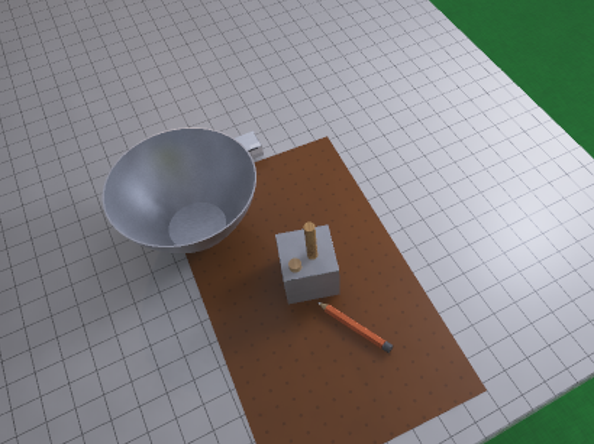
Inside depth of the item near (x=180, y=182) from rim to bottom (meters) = 0.09
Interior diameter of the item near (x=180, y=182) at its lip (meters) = 0.18
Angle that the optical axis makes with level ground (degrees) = 55
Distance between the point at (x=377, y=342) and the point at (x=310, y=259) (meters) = 0.12
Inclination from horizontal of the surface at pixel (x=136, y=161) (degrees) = 69
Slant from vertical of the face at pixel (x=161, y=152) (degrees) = 25
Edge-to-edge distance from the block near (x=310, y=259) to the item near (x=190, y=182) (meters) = 0.04
